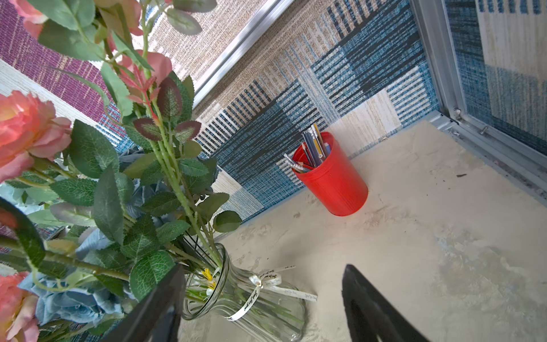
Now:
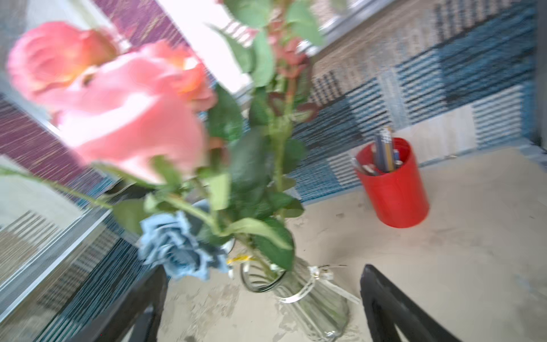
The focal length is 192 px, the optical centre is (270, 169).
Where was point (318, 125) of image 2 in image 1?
[258, 133]
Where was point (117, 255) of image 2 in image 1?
hidden
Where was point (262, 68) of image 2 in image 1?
[122, 97]
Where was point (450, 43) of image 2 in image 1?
[349, 39]
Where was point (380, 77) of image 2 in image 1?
[300, 79]
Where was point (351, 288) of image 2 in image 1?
[309, 287]
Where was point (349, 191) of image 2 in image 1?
[303, 190]
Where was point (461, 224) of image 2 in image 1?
[393, 200]
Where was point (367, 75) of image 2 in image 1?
[288, 79]
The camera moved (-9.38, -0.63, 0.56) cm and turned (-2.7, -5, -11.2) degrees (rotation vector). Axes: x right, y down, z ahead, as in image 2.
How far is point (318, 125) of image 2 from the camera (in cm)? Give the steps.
Match in image 1: (258, 133)
Lens distortion: small
Corrected for the turn = (258, 133) rotated by (2.7, 5, 11.2) degrees = (283, 124)
Parallax in x = 283 - 318 = -35 px
Pixels from centre = 283 - 270 = 13 px
Depth = (focal length * move right - pixels from centre * move ahead) / parallax = (192 * (-9.38) - 13 * 0.56) / (-35) = (-1800.96 - 7.28) / (-35) = -1808.24 / (-35) = 51.7 cm
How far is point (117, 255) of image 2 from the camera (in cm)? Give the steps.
Match in image 1: hidden, so can't triangulate
Depth by eye ≈ 73.8 cm
